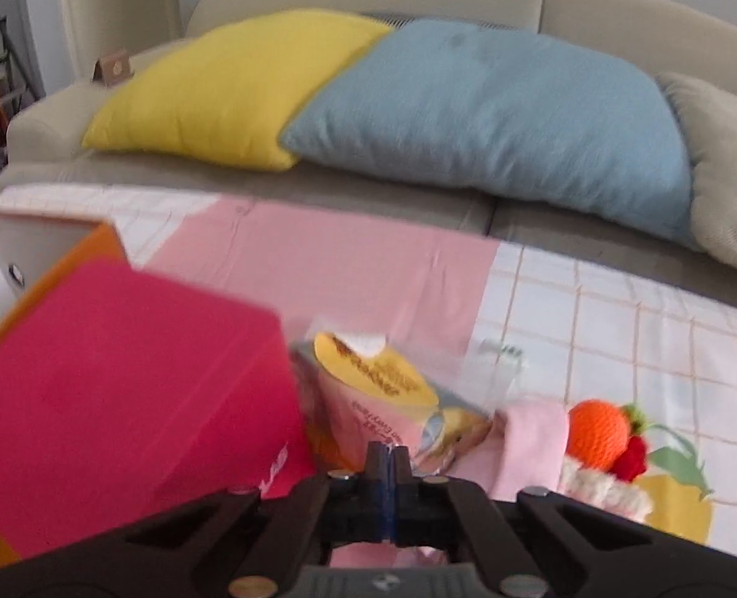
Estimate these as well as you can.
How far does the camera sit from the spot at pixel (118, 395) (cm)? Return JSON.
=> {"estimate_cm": 13.5}
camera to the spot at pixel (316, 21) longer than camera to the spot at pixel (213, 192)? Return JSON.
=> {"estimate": true}
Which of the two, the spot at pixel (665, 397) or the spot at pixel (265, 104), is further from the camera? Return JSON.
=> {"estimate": "spot at pixel (265, 104)"}
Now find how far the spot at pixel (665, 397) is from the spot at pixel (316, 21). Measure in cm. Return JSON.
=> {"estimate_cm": 71.7}
